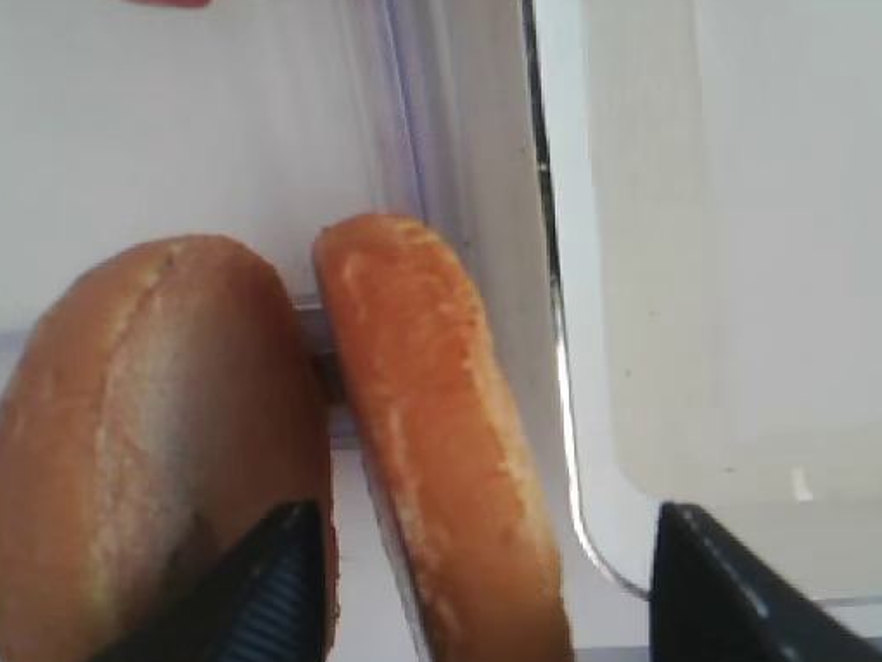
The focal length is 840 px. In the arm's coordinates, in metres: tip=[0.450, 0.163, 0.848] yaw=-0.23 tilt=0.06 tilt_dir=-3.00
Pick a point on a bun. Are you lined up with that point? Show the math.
Bun: at (433, 401)
Where the gripper would land: (489, 537)
Offset right in the picture ≈ -0.006 m
Offset up in the picture ≈ 0.028 m
Picture right, in the arm's axes = (cos(yaw), sin(yaw)) = (cos(-0.23), sin(-0.23)) = (0.974, -0.228)
Picture up, in the arm's axes = (-sin(yaw), cos(yaw)) = (0.228, 0.974)
Move = offset right · picture right + offset up · picture up = -0.006 · (0.974, -0.228) + 0.028 · (0.228, 0.974) = (0.001, 0.029) m
New position = tip + move = (0.450, 0.163) + (0.001, 0.029) = (0.451, 0.192) m
Length of the move = √(0.001² + 0.029²) = 0.029 m
Lined up (within 0.02 m)? 0.029 ≥ 0.02, so no
